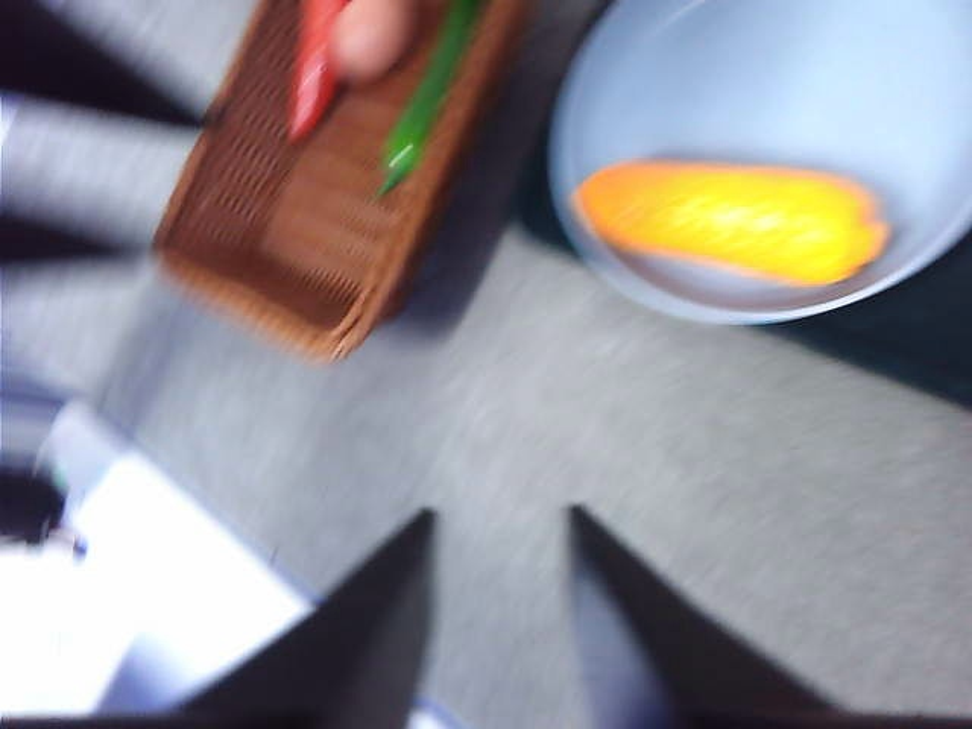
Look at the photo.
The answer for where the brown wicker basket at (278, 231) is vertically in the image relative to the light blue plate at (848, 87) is down.
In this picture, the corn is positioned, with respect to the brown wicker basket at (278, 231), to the right.
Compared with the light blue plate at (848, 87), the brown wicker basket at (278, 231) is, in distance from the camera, farther.
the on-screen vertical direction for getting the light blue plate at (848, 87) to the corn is down
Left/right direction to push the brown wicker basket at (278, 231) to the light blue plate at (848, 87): right.
